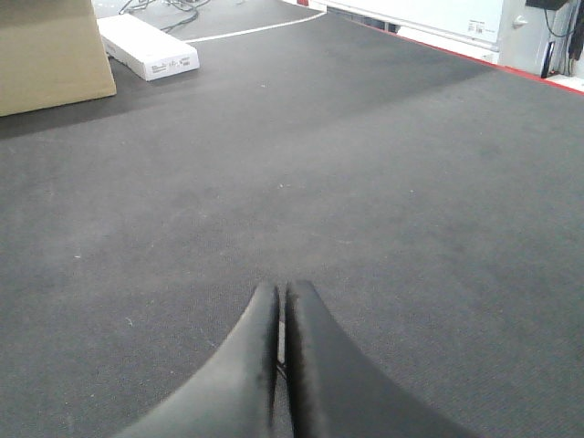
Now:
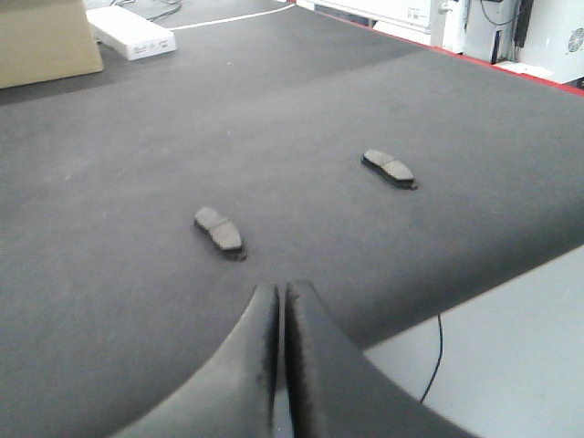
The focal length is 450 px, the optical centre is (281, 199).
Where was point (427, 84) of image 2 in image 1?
[515, 118]
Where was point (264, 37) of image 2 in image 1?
[298, 53]
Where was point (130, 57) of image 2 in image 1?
[147, 77]
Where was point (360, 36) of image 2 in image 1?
[413, 51]
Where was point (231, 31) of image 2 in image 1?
[259, 44]
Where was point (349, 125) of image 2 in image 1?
[435, 177]
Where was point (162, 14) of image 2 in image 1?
[178, 23]
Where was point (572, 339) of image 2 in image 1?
out of view
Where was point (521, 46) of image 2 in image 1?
[576, 58]
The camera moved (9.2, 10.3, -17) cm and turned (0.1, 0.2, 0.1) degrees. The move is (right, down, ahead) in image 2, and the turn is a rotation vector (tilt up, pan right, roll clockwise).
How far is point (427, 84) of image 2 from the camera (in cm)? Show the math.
Same point in image 1: (515, 118)
Lens distortion: small
Without the rotation = (515, 118) rotated by (-0.1, -0.2, -0.1) degrees = (513, 119)
Disparity in x = 513 - 427 = 86 px
Pixels from centre = 513 - 281 = 232 px
Depth = (focal length * move right - pixels from centre * move ahead) / disparity = (450 * 9.2 - 232 * (-17)) / 86 = (4140 - (-3944)) / 86 = 8084 / 86 = 94.0 cm
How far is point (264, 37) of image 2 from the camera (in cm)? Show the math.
Same point in image 1: (298, 53)
Lens distortion: small
Without the rotation = (298, 53) rotated by (-0.1, -0.2, -0.1) degrees = (296, 54)
Disparity in x = 296 - 264 = 32 px
Pixels from centre = 296 - 281 = 15 px
Depth = (focal length * move right - pixels from centre * move ahead) / disparity = (450 * 9.2 - 15 * (-17)) / 32 = (4140 - (-255)) / 32 = 4395 / 32 = 137.3 cm
